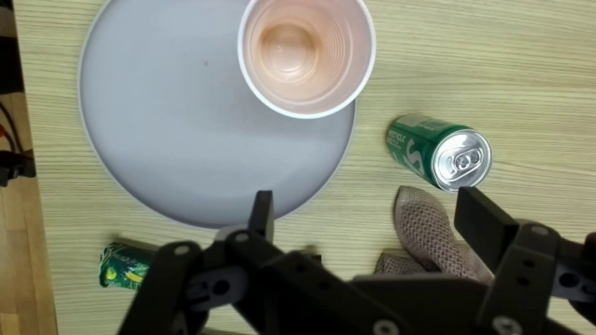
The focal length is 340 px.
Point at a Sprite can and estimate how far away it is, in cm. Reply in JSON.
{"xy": [439, 148], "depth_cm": 27.2}
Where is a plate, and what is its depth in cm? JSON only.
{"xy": [195, 147], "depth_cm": 35.0}
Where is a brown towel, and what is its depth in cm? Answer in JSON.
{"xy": [425, 234], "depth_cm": 37.4}
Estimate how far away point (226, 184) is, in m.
0.36
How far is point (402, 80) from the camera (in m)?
0.36
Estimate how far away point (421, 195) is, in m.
0.39
